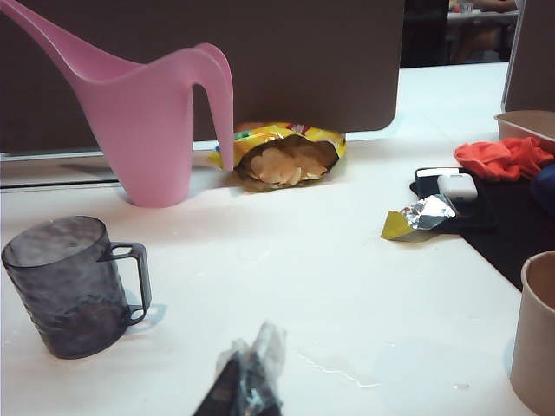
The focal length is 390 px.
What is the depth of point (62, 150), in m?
0.782
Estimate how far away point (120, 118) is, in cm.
49.2
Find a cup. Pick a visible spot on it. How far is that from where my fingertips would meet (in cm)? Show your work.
Where the fingertips would meet: pixel (245, 360), depth: about 9.6 cm
Cup: pixel (61, 264), depth: about 29.3 cm
Forward = object depth - fingertip depth = 29.3 - 9.6 = 19.7 cm
Right of the fingertips: about -15.4 cm
Down from the fingertips: about 0.6 cm
Straight-line distance = sqrt(forward^2 + right^2 + down^2) = sqrt(19.7^2 + (-15.4)^2 + 0.6^2) = 25.0 cm
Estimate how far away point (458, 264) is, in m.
0.412
